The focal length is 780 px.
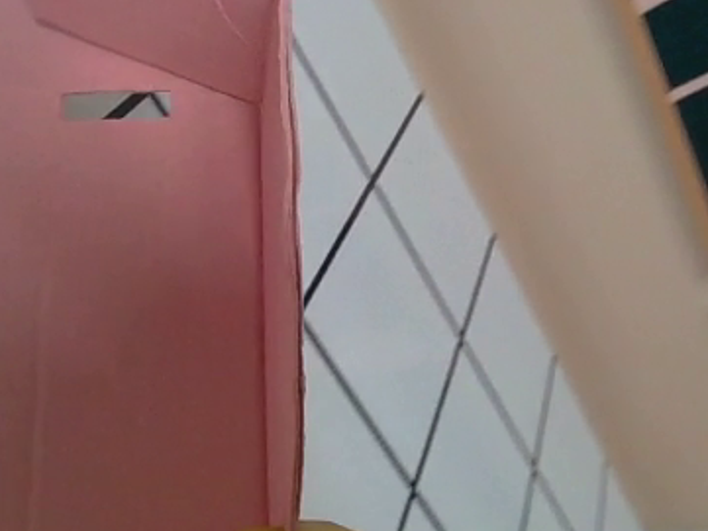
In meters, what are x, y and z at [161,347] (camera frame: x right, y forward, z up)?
(-0.036, 0.143, -0.016)

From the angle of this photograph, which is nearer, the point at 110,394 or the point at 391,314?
the point at 110,394

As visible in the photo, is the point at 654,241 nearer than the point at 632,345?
Yes

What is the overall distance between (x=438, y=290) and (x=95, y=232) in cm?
27.1

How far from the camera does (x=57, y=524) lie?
133 mm

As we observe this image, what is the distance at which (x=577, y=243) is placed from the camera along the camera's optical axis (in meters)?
0.509

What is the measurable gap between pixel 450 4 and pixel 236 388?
0.354 m

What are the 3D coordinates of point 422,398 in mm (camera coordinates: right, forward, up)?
(31, 362, -62)

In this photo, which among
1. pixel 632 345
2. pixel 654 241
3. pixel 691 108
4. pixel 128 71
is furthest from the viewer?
pixel 632 345

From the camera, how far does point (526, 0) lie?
43.3 cm

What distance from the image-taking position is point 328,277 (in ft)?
1.045

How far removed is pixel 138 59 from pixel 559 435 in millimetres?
410

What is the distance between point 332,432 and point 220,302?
160 mm

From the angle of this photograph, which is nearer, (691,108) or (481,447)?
(481,447)

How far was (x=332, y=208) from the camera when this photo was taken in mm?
334

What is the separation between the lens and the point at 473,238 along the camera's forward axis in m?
0.458

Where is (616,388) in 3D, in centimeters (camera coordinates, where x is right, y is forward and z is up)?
(18.3, 56.4, -8.7)

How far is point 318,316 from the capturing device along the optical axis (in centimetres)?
30.7

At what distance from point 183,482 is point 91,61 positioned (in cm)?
8.9

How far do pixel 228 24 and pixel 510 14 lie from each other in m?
0.328

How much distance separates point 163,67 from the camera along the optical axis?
15.9 centimetres

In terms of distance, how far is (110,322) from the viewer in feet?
0.473

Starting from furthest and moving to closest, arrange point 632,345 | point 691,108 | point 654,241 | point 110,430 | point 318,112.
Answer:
point 632,345, point 654,241, point 691,108, point 318,112, point 110,430
